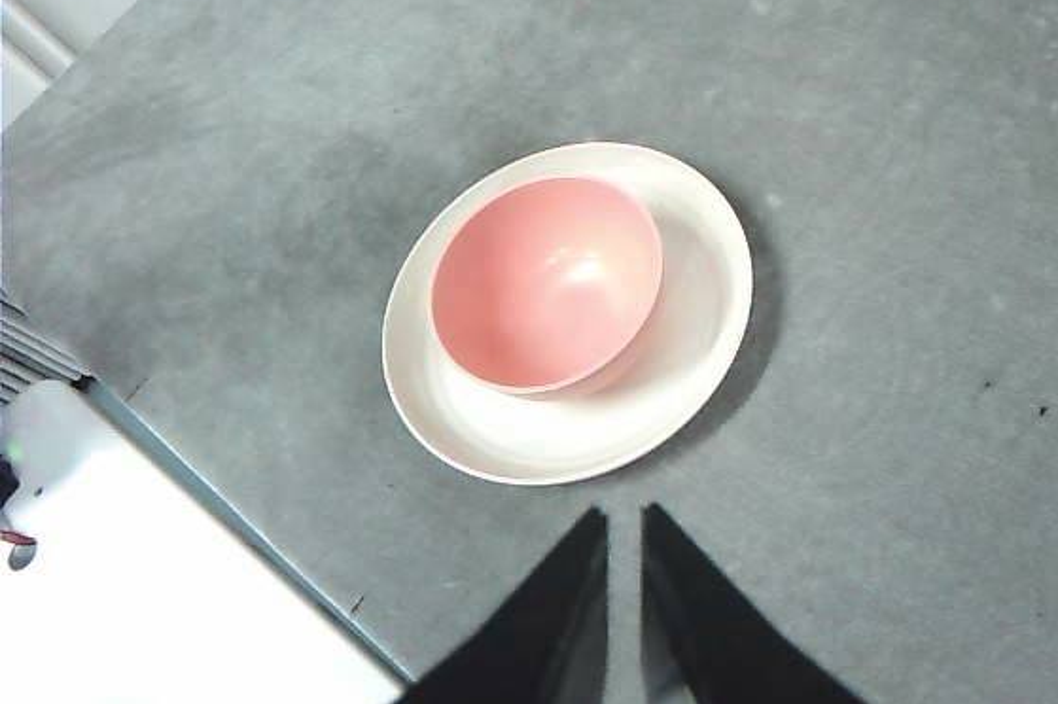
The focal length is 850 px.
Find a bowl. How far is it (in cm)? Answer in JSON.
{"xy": [544, 294], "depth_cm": 46.7}
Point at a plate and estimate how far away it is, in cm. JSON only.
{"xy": [506, 438], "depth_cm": 44.0}
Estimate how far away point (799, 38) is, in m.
0.511
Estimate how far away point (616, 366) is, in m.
0.411
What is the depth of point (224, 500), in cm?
47.3
